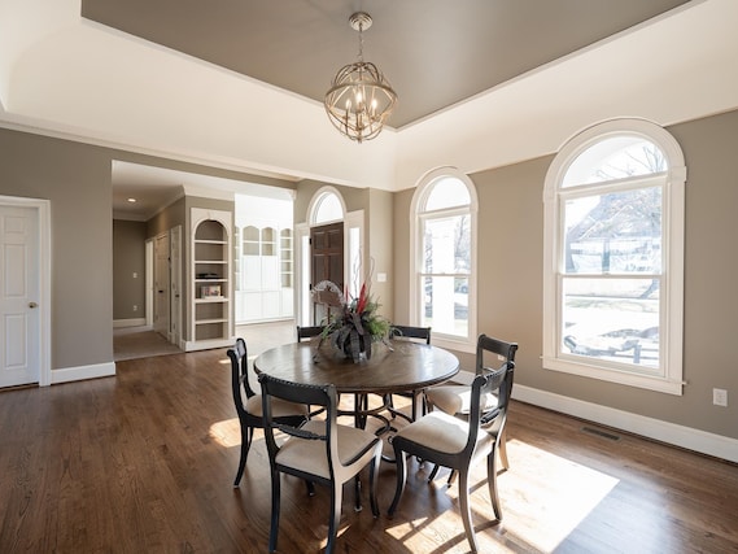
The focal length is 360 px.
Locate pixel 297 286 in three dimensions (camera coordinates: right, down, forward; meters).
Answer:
(-1.30, 0.16, 6.41)

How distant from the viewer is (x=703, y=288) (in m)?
2.81

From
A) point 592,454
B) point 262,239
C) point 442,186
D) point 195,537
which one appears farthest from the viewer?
point 262,239

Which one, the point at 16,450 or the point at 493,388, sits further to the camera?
the point at 16,450

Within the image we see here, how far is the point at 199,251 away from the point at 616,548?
21.0 feet

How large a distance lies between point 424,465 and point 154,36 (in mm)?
3721

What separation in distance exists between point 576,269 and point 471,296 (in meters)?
1.10

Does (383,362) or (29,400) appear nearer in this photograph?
(383,362)

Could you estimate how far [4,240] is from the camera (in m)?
3.78

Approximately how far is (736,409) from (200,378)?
505cm

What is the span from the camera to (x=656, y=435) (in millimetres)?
2986

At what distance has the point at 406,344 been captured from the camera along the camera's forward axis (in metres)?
2.88

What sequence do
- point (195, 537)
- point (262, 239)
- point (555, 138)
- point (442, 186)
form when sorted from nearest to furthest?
point (195, 537)
point (555, 138)
point (442, 186)
point (262, 239)

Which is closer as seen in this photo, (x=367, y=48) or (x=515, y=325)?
(x=367, y=48)

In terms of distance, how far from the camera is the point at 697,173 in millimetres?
2814

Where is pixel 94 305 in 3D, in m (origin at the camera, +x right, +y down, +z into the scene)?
(-3.42, 0.35, 4.29)

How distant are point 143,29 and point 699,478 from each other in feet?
16.1

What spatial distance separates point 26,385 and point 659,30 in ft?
22.1

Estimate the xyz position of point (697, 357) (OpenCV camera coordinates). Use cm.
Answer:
(247, 61, 285)

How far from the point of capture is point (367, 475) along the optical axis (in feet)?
7.83

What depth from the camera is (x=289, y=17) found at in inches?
95.5

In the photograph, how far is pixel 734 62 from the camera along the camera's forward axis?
8.46 feet

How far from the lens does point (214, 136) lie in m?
3.38
